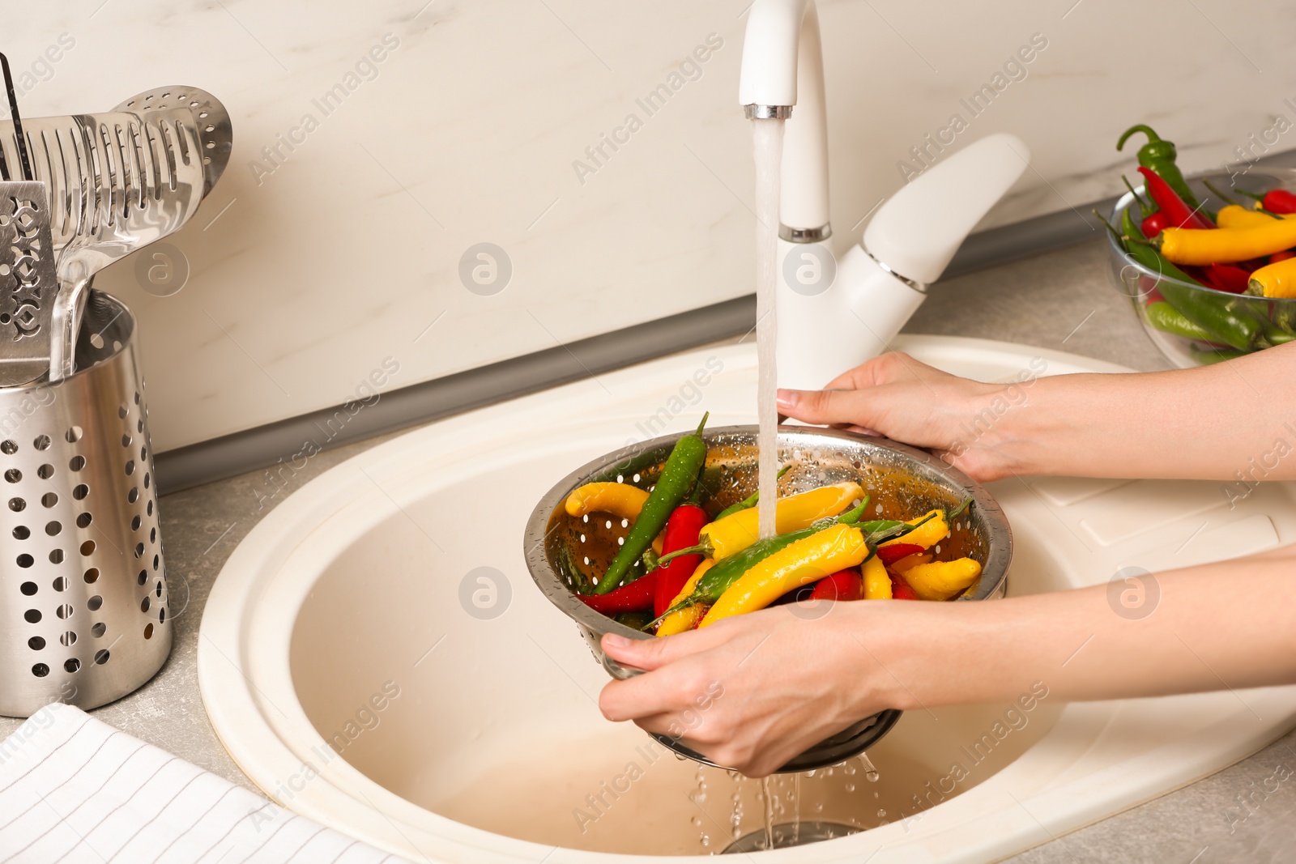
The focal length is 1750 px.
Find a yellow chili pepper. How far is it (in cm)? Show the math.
Pixel: (790, 570)
Endpoints: (699, 624), (863, 534)
Size in pixels = √((863 - 699)² + (624 - 534)²) = 187 px
Real size ≈ 9.5 cm
Distance from the camera = focal length · real size / size in pixels = 1750 · 9.5 / 187 = 88.9 cm
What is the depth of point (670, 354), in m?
1.184
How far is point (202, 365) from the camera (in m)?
1.023
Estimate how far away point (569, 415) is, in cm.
110.2
